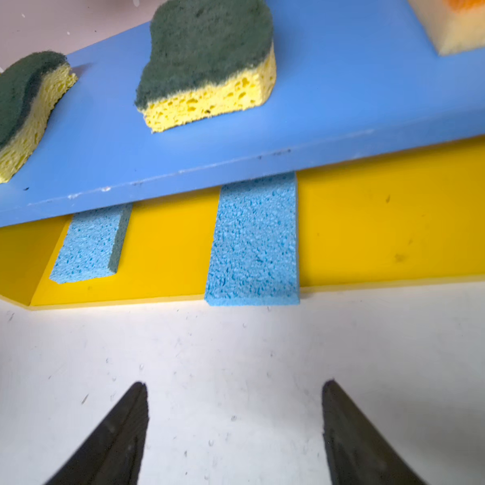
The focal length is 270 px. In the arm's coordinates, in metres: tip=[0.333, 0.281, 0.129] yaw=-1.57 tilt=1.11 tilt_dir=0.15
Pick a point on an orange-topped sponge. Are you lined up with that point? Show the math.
Orange-topped sponge: pixel (462, 24)
Going straight down, the gripper lands at: (280, 420)
Gap right in the image ~ 0.102 m
Gap up in the image ~ 0.105 m
Image right, in the arm's axes = (cos(yaw), sin(yaw)) = (cos(-1.57), sin(-1.57)) = (0.001, -1.000)
Image up, in the arm's axes = (-sin(yaw), cos(yaw)) = (1.000, 0.001)
Move = gap right * image right + gap up * image up = 0.102 * (0.001, -1.000) + 0.105 * (1.000, 0.001) = (0.105, -0.102) m
Goal = tip + move = (0.333, 0.281) + (0.105, -0.102) = (0.438, 0.179) m
Distance to move = sqrt(0.105**2 + (-0.102)**2) = 0.146 m
Lined up (within 0.02 m)? 0.146 >= 0.02, so no
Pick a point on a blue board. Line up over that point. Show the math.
Blue board: pixel (368, 95)
Going straight down, the gripper lands at: (280, 420)
Gap right in the image ~ 0.068 m
Gap up in the image ~ 0.096 m
Image right, in the arm's axes = (cos(yaw), sin(yaw)) = (cos(-1.57), sin(-1.57)) = (0.001, -1.000)
Image up, in the arm's axes = (-sin(yaw), cos(yaw)) = (1.000, 0.001)
Move = gap right * image right + gap up * image up = 0.068 * (0.001, -1.000) + 0.096 * (1.000, 0.001) = (0.096, -0.068) m
Goal = tip + move = (0.333, 0.281) + (0.096, -0.068) = (0.429, 0.213) m
Distance to move = sqrt(0.096**2 + (-0.068)**2) = 0.118 m
Lined up already (within 0.02 m)? 0.118 >= 0.02, so no
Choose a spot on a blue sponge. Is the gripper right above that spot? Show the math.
Blue sponge: pixel (252, 268)
Going straight down, the gripper lands at: (280, 420)
Gap right in the image ~ -0.009 m
Gap up in the image ~ 0.097 m
Image right, in the arm's axes = (cos(yaw), sin(yaw)) = (cos(-1.57), sin(-1.57)) = (0.001, -1.000)
Image up, in the arm's axes = (-sin(yaw), cos(yaw)) = (1.000, 0.001)
Move = gap right * image right + gap up * image up = -0.009 * (0.001, -1.000) + 0.097 * (1.000, 0.001) = (0.097, 0.009) m
Goal = tip + move = (0.333, 0.281) + (0.097, 0.009) = (0.430, 0.290) m
Distance to move = sqrt(0.097**2 + 0.009**2) = 0.097 m
Lined up (within 0.02 m)? 0.097 >= 0.02, so no
